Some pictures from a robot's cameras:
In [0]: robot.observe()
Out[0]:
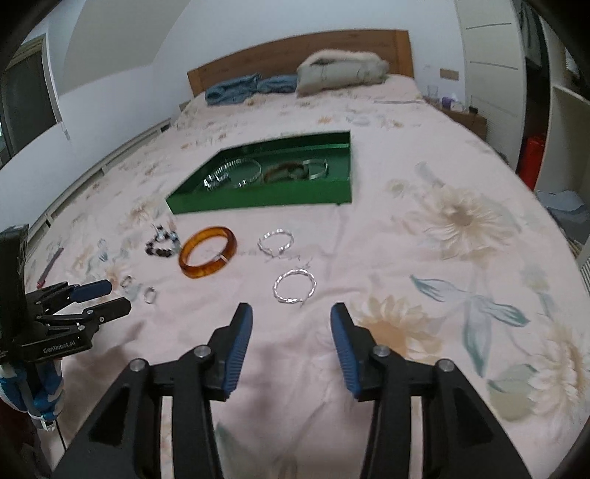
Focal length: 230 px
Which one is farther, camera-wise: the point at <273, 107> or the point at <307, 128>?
The point at <273, 107>.
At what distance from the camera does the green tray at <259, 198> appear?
297 millimetres.
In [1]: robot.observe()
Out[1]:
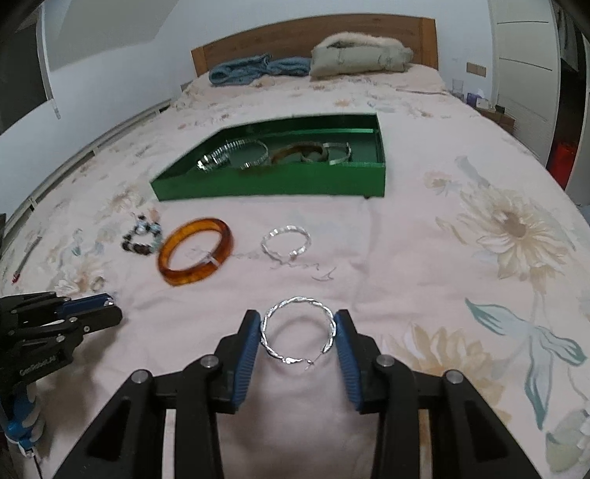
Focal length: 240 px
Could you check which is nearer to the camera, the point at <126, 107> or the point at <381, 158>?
The point at <381, 158>.
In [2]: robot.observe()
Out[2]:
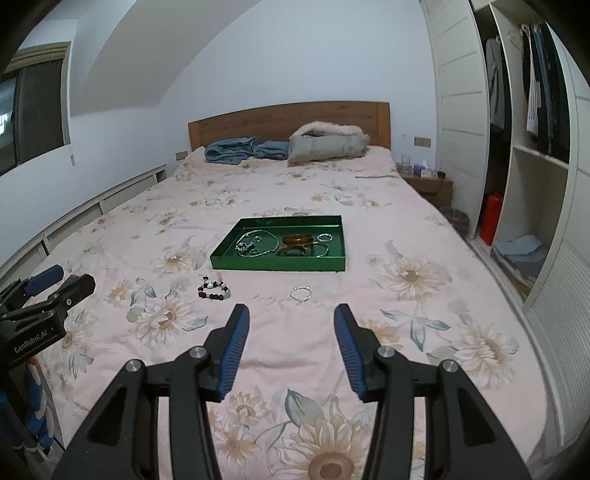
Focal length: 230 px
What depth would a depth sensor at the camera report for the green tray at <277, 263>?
472 millimetres.
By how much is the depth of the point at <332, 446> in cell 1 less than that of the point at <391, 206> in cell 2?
676 millimetres.
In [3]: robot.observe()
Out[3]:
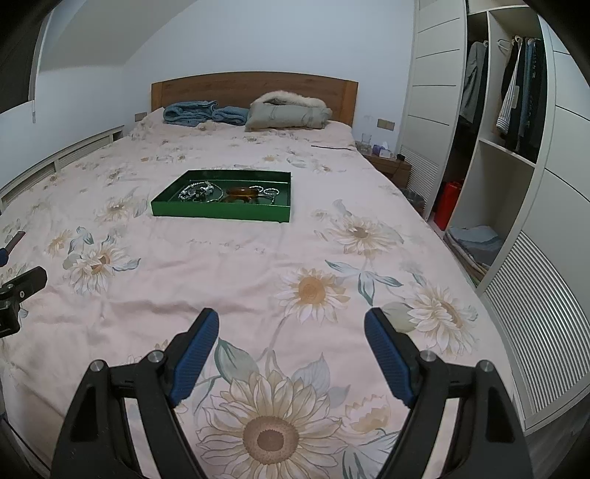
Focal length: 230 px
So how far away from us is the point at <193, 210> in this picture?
422 millimetres.
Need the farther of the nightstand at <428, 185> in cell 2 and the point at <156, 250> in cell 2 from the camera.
The nightstand at <428, 185> in cell 2.
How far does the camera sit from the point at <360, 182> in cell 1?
215 millimetres.
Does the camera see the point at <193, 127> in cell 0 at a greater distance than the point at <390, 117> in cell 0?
Yes.
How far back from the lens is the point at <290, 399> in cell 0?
131 millimetres.
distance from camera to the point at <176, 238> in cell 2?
666 millimetres.
